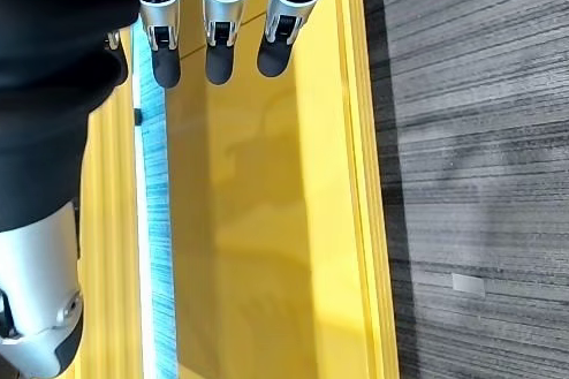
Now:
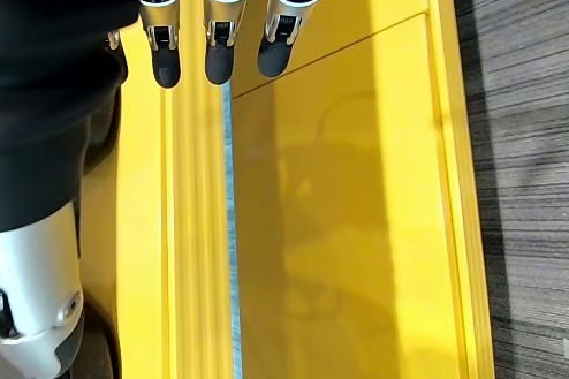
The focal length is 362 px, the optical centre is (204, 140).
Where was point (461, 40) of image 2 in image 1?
[369, 14]
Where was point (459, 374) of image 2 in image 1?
[361, 305]
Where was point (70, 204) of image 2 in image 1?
on the gripper
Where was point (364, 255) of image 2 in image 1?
[283, 208]
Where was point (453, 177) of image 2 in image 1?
[356, 129]
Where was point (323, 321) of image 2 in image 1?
[248, 275]
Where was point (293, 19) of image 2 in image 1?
on the gripper
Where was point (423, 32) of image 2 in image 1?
out of view
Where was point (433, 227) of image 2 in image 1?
[340, 175]
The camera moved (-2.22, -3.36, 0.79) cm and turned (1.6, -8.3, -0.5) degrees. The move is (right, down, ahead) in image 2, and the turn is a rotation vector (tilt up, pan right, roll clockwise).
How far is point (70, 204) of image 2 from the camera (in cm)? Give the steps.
In image 1: it moves with the camera, so can't triangulate
Depth ≈ 7.5 cm
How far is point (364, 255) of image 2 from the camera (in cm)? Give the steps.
In image 1: (283, 208)
Lens distortion: small
Corrected for the turn = (283, 208) rotated by (-1.6, 8.3, 0.5) degrees = (340, 223)
Disparity in y = 223 - 255 = -32 px
Pixels from centre = 223 - 140 = 83 px
Depth = (focal length * move down - pixels from centre * move ahead) / disparity = (362 * (-3.36) - 83 * 0.79) / (-32) = (-1216.32 - 65.57) / (-32) = -1281.89 / (-32) = 40.1 cm
